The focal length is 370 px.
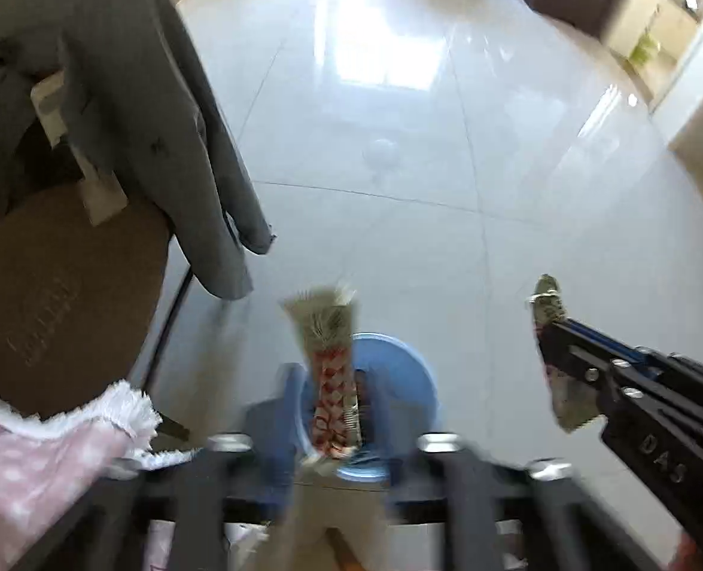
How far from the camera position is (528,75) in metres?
1.532

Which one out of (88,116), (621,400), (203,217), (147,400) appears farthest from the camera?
(203,217)

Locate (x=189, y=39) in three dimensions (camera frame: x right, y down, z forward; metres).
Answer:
(-0.169, -0.262, 0.300)

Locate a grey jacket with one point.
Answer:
(123, 92)

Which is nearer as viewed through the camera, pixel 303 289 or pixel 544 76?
pixel 303 289

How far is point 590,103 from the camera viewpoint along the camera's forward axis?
1.533 meters

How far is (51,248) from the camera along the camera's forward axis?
45.1cm

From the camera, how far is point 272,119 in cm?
116.7

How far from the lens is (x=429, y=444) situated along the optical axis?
0.077 metres

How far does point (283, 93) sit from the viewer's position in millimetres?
1238

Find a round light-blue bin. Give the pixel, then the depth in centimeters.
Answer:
(410, 379), 67.2 centimeters

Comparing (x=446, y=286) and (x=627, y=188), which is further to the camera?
(x=627, y=188)

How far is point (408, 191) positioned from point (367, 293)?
36.9 cm

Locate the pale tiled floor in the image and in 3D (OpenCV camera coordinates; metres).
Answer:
(422,152), at (0.242, -0.446, 1.170)

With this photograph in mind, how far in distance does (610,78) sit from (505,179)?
1748 mm

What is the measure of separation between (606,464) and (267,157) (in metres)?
1.389

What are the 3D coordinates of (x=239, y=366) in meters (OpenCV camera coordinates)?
(-0.261, 0.189, 0.821)

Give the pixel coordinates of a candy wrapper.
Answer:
(329, 373)

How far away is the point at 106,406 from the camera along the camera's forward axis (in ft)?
0.540

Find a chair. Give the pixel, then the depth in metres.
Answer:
[51,295], 0.418 metres

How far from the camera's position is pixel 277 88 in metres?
1.248

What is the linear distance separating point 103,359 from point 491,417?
831 millimetres
